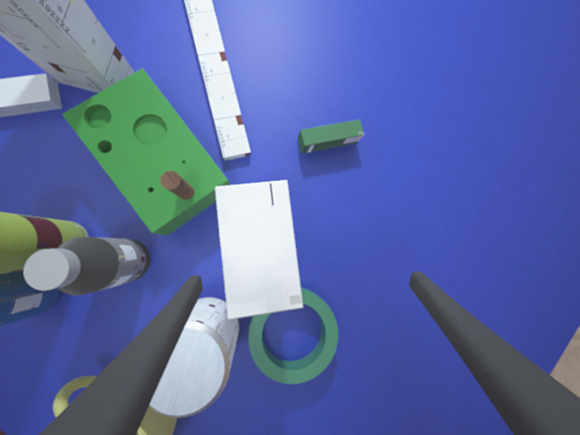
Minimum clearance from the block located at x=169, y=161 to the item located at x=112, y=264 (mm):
28 mm
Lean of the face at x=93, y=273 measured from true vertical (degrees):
27°
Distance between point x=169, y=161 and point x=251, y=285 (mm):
190 mm
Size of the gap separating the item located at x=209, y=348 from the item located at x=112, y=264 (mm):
63 mm
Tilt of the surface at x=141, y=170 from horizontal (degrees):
0°
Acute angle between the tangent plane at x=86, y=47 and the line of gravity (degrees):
0°
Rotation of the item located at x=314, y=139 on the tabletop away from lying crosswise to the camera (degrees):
13°
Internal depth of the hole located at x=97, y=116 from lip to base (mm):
10 mm
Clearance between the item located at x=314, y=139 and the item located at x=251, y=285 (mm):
88 mm
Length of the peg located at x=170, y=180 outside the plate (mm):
52 mm
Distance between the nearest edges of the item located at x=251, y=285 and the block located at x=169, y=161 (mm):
30 mm
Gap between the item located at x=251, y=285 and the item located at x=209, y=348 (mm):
29 mm
